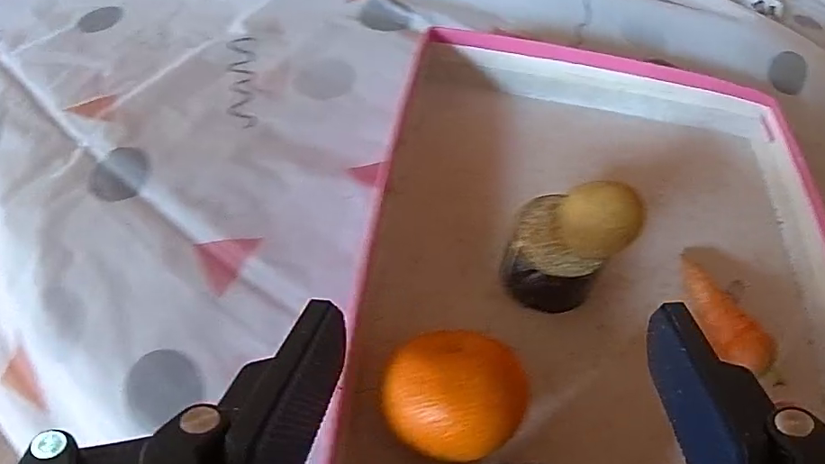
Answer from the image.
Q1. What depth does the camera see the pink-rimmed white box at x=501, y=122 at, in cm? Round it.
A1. roughly 25 centimetres

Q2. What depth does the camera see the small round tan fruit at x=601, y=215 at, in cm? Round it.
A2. roughly 17 centimetres

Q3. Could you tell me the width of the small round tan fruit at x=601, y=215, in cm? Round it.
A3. roughly 3 centimetres

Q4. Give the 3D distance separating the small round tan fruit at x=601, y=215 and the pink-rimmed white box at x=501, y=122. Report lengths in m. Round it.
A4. roughly 0.10 metres

